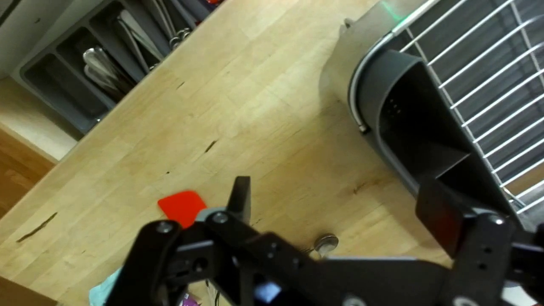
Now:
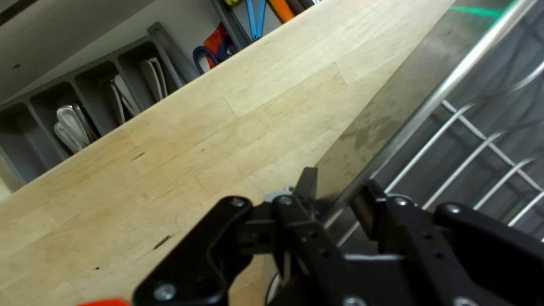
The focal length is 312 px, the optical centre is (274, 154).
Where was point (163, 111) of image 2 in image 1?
[193, 45]
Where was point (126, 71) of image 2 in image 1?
[132, 6]
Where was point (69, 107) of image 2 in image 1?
[91, 49]
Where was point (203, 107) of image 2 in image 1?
[222, 37]
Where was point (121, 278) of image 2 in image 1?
[186, 176]
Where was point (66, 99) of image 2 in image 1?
[83, 42]
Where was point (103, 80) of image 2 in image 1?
[110, 18]
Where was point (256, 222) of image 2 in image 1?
on the gripper
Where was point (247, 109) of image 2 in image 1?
[258, 32]
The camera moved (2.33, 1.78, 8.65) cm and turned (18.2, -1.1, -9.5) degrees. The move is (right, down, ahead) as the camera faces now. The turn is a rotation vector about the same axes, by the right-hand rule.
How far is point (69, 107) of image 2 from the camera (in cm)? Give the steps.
Match in image 1: (91, 49)
Lens distortion: small
Corrected for the turn = (91, 49) rotated by (-18.2, 1.1, 9.5) degrees = (121, 126)
Shift in x = 121 − 69 = 52 px
Pixels from centre = 121 − 274 = -153 px
Depth = (focal length × move right − pixels from centre × move ahead) ÷ shift = (312 × 2.33 − (-153) × 8.65) ÷ 52 = (726.96 − (-1323.45)) ÷ 52 = 2050.41 ÷ 52 = 39.4 cm
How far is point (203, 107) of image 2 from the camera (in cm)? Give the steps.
Match in image 1: (222, 37)
Lens distortion: small
Corrected for the turn = (222, 37) rotated by (-18.2, 1.1, 9.5) degrees = (242, 135)
Shift in x = 242 − 203 = 39 px
Pixels from centre = 242 − 274 = -32 px
Depth = (focal length × move right − pixels from centre × move ahead) ÷ shift = (312 × 2.33 − (-32) × 8.65) ÷ 39 = (726.96 − (-276.8)) ÷ 39 = 1003.76 ÷ 39 = 25.7 cm
